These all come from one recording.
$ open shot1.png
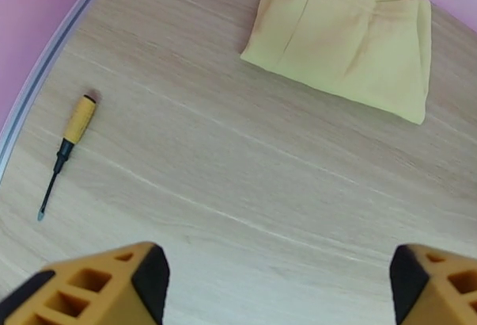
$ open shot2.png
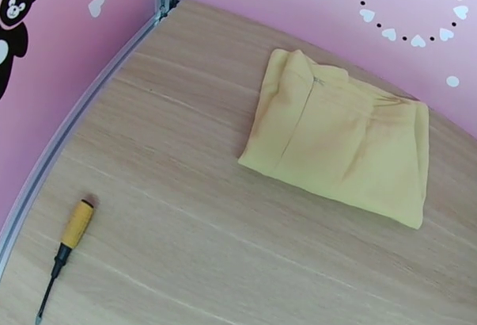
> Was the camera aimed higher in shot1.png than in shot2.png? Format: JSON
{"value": "no"}
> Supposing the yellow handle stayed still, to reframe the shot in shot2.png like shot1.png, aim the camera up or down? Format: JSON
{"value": "down"}
